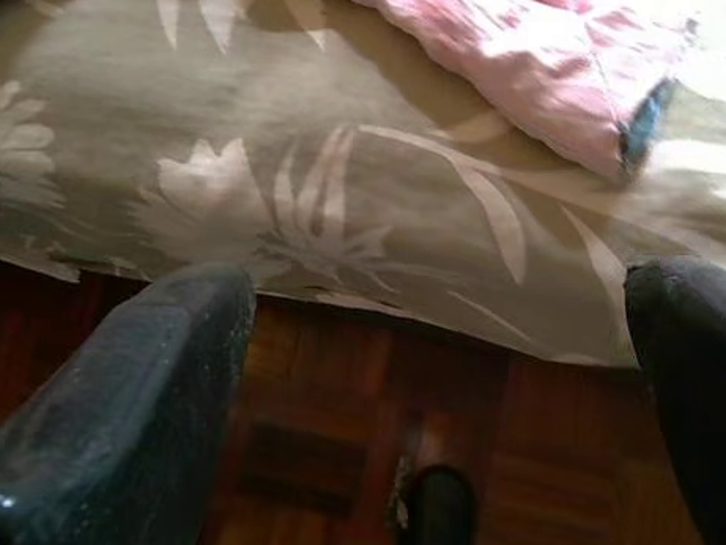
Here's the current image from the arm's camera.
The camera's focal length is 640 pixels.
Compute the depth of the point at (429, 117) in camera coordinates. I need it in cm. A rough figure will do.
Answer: 27 cm.
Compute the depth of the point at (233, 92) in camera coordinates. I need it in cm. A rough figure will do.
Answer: 29 cm.
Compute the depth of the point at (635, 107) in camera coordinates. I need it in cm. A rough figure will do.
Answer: 25 cm.
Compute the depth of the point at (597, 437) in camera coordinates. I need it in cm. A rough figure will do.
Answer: 66 cm.
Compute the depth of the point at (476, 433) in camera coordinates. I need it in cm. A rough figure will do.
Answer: 67 cm.
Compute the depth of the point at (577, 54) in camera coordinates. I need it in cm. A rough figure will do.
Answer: 25 cm.
